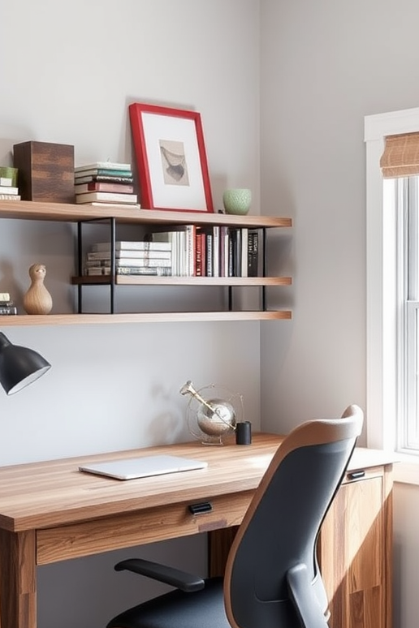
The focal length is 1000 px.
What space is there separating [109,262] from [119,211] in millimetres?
167

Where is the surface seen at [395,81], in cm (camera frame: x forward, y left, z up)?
(344, -64, 79)

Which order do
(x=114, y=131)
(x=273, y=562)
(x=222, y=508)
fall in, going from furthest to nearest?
1. (x=114, y=131)
2. (x=222, y=508)
3. (x=273, y=562)

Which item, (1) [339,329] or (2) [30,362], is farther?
(1) [339,329]

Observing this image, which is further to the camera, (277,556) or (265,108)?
(265,108)

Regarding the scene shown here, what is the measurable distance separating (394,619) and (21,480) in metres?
1.46

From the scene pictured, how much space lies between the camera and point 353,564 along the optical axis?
3151mm

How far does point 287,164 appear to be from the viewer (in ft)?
12.5

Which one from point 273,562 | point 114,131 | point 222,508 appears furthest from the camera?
point 114,131

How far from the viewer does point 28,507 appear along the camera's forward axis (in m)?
2.44

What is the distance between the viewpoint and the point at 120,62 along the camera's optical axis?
11.3 feet

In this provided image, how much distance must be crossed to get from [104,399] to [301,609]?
1.31 meters

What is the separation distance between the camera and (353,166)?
11.7 feet

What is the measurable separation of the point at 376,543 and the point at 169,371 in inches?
37.5

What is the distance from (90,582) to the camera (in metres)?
3.30

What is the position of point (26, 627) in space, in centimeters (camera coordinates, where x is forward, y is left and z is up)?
(237, 44, -76)

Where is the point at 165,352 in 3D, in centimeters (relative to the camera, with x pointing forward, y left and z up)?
(359, 16, -14)

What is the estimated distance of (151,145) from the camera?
3.48m

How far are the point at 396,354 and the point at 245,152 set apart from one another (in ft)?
3.26

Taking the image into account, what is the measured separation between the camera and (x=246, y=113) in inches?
153

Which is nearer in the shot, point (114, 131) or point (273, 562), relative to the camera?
point (273, 562)

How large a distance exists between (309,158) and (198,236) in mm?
611

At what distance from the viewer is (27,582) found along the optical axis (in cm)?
237
